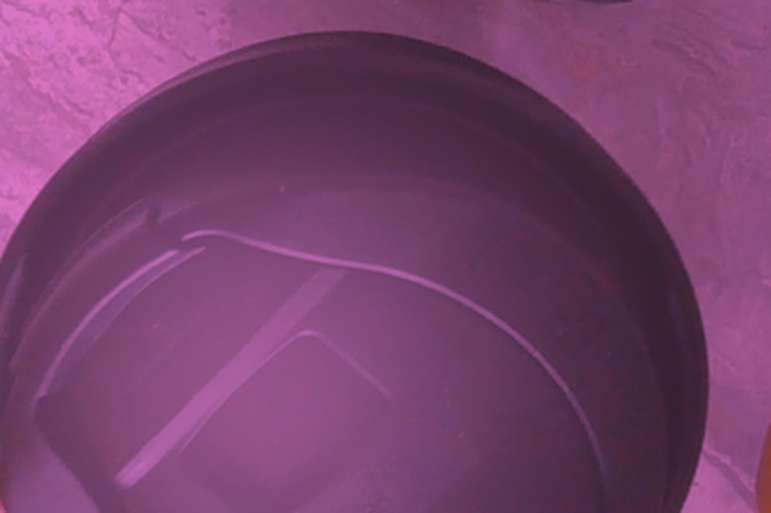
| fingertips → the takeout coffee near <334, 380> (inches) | 0.5 |
